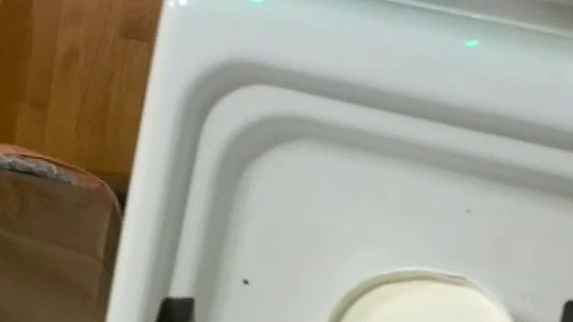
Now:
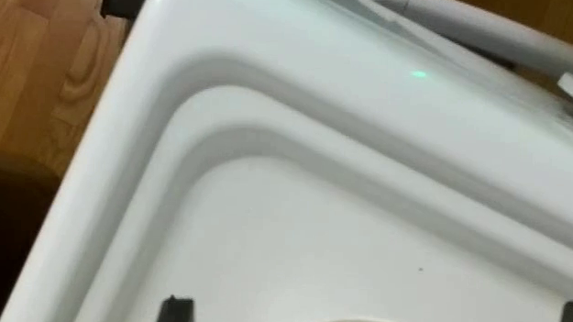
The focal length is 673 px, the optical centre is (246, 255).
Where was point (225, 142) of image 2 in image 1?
[258, 136]
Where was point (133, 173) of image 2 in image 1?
[183, 183]
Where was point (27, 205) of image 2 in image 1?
hidden
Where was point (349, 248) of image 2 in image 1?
[394, 205]
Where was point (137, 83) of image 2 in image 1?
[168, 106]
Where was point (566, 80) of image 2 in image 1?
out of view
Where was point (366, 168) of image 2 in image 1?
[387, 129]
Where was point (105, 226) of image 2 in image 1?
[170, 232]
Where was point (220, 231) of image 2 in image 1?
[273, 215]
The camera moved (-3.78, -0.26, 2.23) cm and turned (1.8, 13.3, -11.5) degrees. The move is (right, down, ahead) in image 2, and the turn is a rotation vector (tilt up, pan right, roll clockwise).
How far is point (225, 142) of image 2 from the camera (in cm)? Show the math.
Match in image 1: (258, 136)
Lens distortion: small
Corrected for the turn = (258, 136) rotated by (-1.8, -13.3, 11.5) degrees = (123, 145)
Disparity in x = 123 − 225 = -102 px
Pixels from centre = 123 − 246 = -123 px
Depth = (focal length × move right − pixels from centre × move ahead) / disparity = (673 × (-3.78) − (-123) × 2.23) / (-102) = (-2543.94 − (-274.29)) / (-102) = -2269.65 / (-102) = 22.3 cm
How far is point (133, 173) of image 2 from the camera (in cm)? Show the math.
Match in image 1: (183, 183)
Lens distortion: small
Corrected for the turn = (183, 183) rotated by (-1.8, -13.3, 11.5) degrees = (35, 174)
Disparity in x = 35 − 133 = -98 px
Pixels from centre = 35 − 246 = -211 px
Depth = (focal length × move right − pixels from centre × move ahead) / disparity = (673 × (-3.78) − (-211) × 2.23) / (-98) = (-2543.94 − (-470.53)) / (-98) = -2073.41 / (-98) = 21.2 cm
